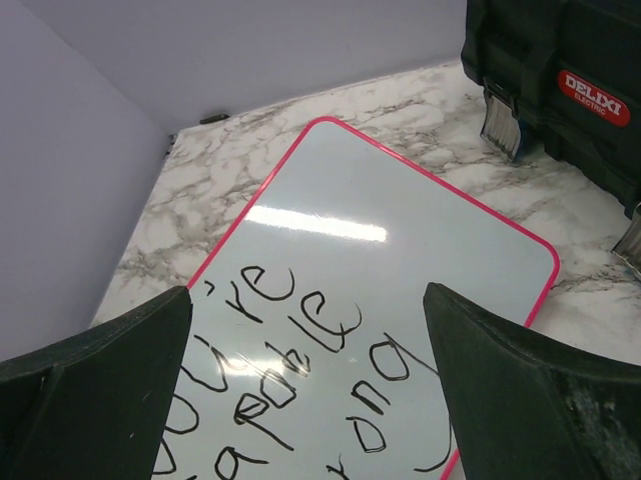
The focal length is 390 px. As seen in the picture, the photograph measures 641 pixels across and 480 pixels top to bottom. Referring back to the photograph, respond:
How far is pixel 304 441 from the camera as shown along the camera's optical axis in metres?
0.353

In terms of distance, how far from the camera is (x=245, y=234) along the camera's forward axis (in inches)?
15.80

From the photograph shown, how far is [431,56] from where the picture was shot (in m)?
0.648

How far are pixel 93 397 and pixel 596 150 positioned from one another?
16.08 inches

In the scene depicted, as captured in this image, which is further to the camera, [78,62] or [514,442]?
[78,62]

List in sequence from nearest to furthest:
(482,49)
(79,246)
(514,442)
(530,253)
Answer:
1. (514,442)
2. (530,253)
3. (482,49)
4. (79,246)

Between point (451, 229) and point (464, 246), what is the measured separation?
0.84 inches

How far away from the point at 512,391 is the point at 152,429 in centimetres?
9.5

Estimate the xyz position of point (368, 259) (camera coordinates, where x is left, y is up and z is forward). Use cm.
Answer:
(-4.5, -1.7, 39.3)

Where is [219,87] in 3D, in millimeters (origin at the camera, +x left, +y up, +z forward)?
(210, 315, 795)

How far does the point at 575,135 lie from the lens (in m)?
0.366

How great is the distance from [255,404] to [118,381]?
0.962ft

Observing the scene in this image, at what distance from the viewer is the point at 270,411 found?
360 millimetres

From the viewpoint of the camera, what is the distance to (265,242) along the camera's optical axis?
0.399m

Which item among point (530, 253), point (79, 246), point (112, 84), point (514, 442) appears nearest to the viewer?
point (514, 442)

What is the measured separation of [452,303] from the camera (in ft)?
0.394

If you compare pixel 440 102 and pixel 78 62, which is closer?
pixel 440 102

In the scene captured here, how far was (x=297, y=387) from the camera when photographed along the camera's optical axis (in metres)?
0.365

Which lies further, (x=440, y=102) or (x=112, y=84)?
(x=112, y=84)

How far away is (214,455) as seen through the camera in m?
0.351

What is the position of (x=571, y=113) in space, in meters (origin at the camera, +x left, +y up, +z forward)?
(-0.234, 0.122, 0.367)

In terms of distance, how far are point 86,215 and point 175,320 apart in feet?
2.542

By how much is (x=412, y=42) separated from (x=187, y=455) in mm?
646
